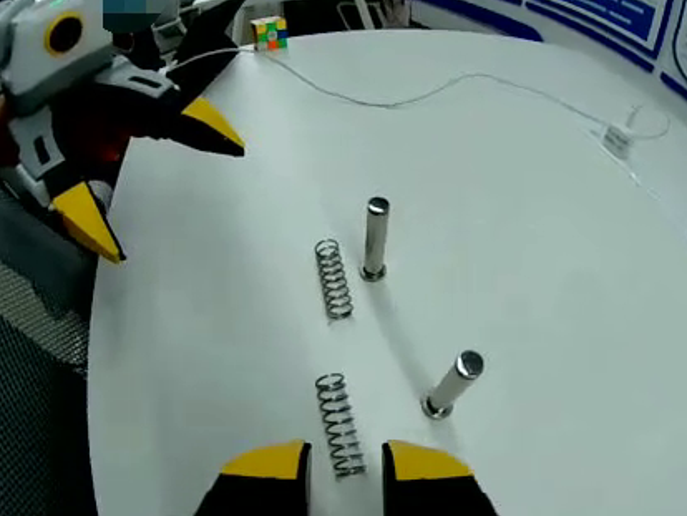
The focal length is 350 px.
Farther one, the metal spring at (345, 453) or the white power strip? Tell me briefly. The white power strip is further.
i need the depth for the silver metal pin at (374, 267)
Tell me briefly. Depth: 212 millimetres.
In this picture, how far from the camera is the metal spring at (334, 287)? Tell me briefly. Somewhere near 214 millimetres.
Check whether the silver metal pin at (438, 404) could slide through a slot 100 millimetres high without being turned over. yes
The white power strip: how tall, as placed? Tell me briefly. It's 36 millimetres tall.
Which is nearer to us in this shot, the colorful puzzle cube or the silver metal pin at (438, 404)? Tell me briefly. That would be the silver metal pin.
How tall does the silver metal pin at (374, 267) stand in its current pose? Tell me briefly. I'd say 59 millimetres.
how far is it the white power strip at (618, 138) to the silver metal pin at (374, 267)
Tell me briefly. approx 384 millimetres
